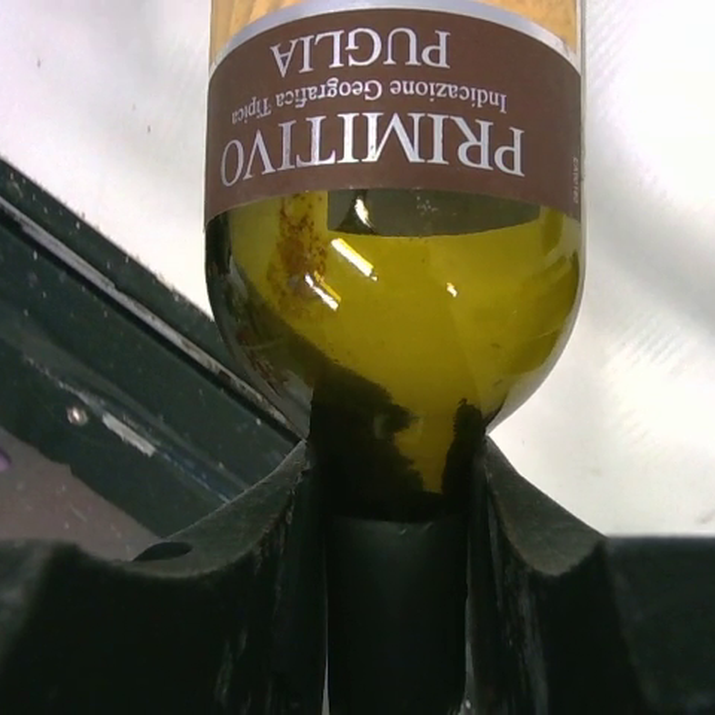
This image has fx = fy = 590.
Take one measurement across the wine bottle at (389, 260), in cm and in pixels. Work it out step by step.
Actual size ≈ 6.8 cm
Endpoints: (206, 260), (583, 260)
Apparent size = 583 - 206 = 377 px
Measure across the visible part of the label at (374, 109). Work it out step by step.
Actual size ≈ 6.4 cm
Endpoints: (209, 111), (580, 108)
Apparent size = √((580 - 209)² + (111 - 108)²) = 371 px
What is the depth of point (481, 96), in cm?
8.7
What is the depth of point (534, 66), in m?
0.09
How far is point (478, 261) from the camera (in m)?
0.09
